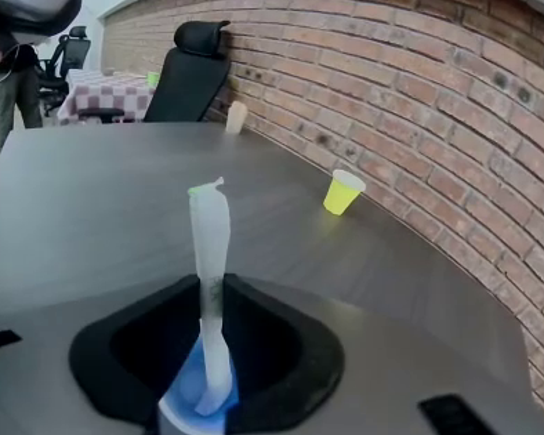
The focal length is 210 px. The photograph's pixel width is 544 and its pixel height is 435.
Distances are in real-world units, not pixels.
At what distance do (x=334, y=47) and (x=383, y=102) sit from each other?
0.691 feet

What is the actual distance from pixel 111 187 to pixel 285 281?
0.950ft

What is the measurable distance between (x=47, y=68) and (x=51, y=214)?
315.0 cm

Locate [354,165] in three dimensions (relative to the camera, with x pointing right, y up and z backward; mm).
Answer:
(236, 139, -586)

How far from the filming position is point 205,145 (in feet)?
1.617

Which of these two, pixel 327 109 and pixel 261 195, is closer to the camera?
pixel 261 195

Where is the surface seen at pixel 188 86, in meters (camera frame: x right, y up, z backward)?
(-0.314, 0.523, -0.673)

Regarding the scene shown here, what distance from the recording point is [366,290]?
1.031 feet

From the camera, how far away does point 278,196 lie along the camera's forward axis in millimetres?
426

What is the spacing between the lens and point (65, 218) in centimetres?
18.3

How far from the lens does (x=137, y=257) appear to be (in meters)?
0.204

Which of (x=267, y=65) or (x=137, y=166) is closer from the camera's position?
(x=137, y=166)

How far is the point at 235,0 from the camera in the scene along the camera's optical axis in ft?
1.845

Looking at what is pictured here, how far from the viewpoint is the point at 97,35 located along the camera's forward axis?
1554 mm

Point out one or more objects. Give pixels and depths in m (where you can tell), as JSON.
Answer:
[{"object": "blue cup", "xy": [182, 405]}, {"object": "black office chair", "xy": [188, 72], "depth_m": 0.671}, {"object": "yellow cup", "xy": [341, 189], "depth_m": 0.419}]

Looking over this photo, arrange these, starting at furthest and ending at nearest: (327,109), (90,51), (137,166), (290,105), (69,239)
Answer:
(90,51) → (290,105) → (327,109) → (137,166) → (69,239)

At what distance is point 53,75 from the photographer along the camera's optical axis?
1.249 m

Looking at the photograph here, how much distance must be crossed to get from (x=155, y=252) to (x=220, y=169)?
0.253 meters
